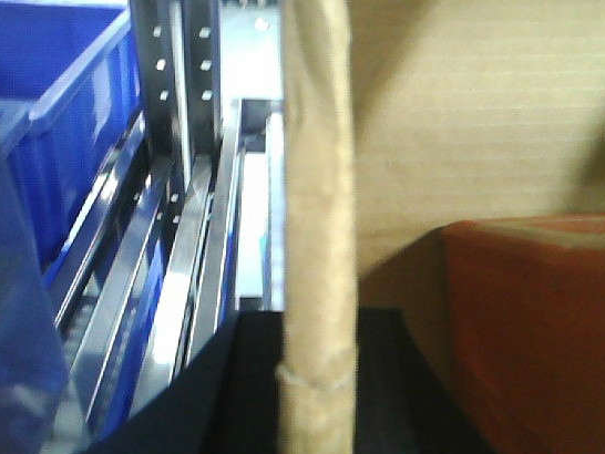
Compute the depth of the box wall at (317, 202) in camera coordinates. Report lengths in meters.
0.072 meters
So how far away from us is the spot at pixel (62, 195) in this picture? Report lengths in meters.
0.641 meters
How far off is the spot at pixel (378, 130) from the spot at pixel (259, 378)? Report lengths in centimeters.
18.0 centimeters
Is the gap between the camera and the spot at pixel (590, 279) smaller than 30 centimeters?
Yes
